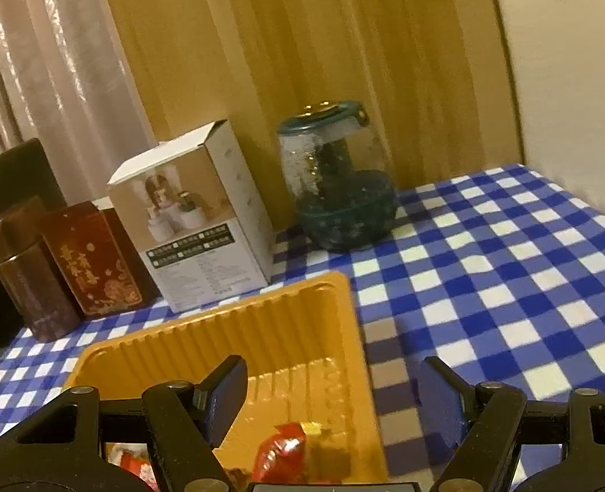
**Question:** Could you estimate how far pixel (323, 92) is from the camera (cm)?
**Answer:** Around 55.2 centimeters

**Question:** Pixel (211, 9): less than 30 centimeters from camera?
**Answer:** No

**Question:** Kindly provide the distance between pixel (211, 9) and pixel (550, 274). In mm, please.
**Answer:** Around 506 millimeters

